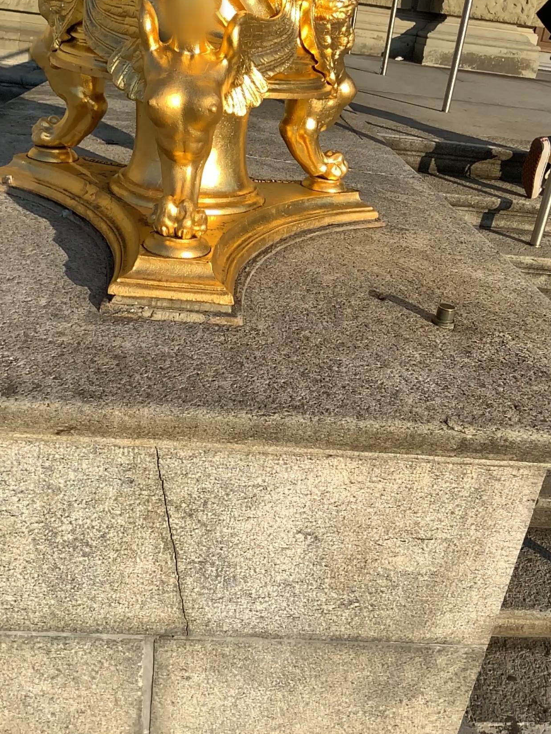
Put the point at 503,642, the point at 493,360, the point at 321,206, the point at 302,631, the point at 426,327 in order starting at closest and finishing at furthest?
the point at 493,360 < the point at 426,327 < the point at 302,631 < the point at 321,206 < the point at 503,642

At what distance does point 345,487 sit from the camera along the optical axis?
113 centimetres

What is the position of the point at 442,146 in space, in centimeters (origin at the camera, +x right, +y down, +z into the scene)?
(75, -99, 316)

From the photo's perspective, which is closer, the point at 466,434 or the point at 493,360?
the point at 466,434

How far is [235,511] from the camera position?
1.14m

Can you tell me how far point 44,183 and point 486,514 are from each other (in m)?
1.13

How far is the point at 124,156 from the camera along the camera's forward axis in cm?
163

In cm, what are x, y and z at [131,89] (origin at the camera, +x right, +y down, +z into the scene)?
(-25, -47, 120)

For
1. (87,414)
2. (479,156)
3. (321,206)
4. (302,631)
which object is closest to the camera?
(87,414)

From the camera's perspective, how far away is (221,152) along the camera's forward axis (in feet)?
4.47

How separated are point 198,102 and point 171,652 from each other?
3.05 ft

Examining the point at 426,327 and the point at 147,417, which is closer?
the point at 147,417

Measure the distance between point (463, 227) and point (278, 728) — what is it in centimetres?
126

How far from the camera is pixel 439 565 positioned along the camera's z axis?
4.01 ft

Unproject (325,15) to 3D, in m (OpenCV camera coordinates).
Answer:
(0.10, -0.70, 1.38)

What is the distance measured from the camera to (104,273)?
1.22 m

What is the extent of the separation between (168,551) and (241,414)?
38 cm

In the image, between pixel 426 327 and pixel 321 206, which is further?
pixel 321 206

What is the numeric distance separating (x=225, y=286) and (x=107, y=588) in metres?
0.54

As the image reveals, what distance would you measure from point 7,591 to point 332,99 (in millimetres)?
1089

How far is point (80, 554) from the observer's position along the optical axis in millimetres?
1164

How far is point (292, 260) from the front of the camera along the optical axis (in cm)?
139

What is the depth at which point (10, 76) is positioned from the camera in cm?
240
